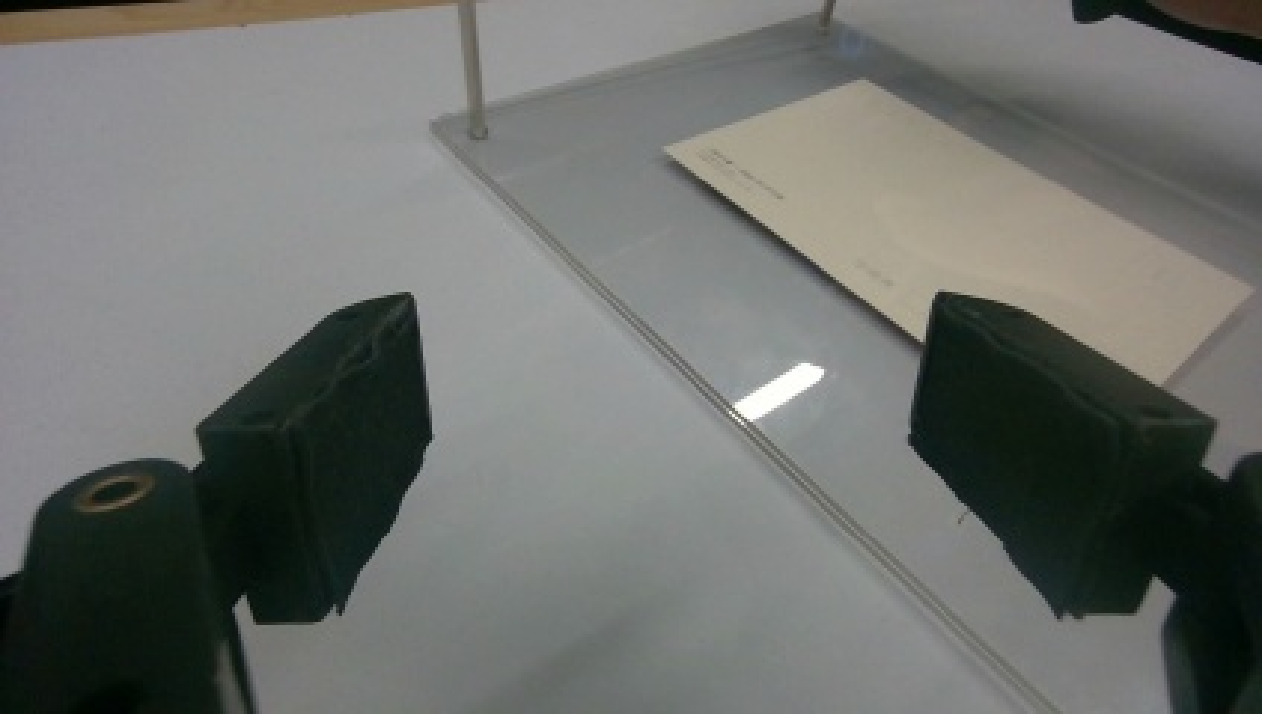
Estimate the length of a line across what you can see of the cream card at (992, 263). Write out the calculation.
Physical span ≈ 19.4 cm
Edges: (736, 126), (1180, 363)
Apparent span = √((1180 − 736)² + (363 − 126)²) = 503 px
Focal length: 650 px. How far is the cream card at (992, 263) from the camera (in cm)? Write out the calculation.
Distance = focal length × physical span / apparent span = 650 × 19.4 / 503 = 25.1 cm
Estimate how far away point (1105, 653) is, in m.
0.142
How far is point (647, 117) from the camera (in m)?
0.299
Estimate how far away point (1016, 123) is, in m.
0.347
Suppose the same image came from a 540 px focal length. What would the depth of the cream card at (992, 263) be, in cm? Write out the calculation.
Distance = focal length × physical span / apparent span = 540 × 19.4 / 503 = 20.8 cm
